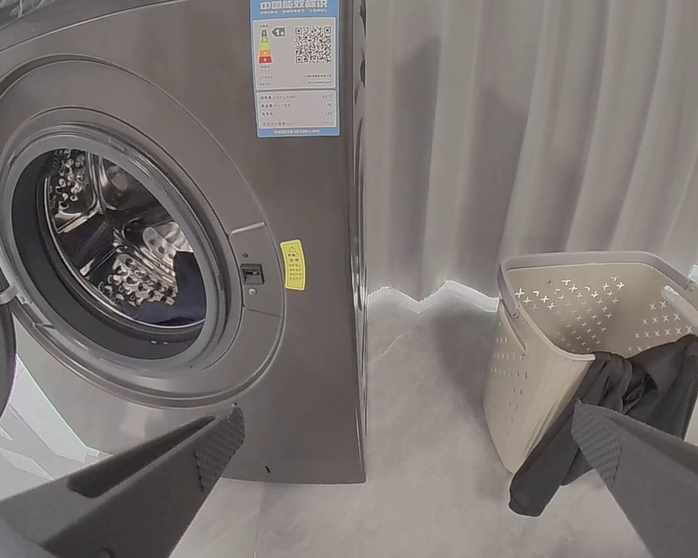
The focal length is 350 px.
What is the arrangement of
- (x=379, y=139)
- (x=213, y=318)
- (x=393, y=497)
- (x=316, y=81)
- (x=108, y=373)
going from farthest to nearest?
(x=379, y=139) > (x=393, y=497) > (x=108, y=373) > (x=213, y=318) > (x=316, y=81)

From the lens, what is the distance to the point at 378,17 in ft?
2.152

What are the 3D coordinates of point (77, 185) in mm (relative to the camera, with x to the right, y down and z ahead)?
(-551, -170, 606)

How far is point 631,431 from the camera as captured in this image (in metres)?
0.067

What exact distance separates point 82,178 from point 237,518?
0.702 meters

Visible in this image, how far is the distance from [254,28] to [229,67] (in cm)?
3.6

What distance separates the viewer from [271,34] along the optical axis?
0.224 metres

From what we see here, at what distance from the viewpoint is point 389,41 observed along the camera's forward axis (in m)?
0.698

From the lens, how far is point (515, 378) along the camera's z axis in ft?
1.675

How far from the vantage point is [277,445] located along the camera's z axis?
52.4cm

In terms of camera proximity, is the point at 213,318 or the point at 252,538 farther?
the point at 252,538

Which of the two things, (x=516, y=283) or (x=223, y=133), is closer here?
(x=223, y=133)

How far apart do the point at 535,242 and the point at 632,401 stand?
62.6 cm

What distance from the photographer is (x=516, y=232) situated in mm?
875

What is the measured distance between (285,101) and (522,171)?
0.726 meters

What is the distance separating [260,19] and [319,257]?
20.8cm

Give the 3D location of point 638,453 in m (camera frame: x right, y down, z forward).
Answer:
(0.065, 0.044, 0.061)

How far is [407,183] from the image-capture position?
86.8cm

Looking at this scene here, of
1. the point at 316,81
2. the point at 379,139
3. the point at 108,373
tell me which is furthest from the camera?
the point at 379,139

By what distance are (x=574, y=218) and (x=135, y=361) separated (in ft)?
3.359

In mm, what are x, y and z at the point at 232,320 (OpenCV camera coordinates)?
(-132, 48, 394)

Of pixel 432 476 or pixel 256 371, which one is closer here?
pixel 256 371

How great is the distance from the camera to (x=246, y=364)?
1.412ft
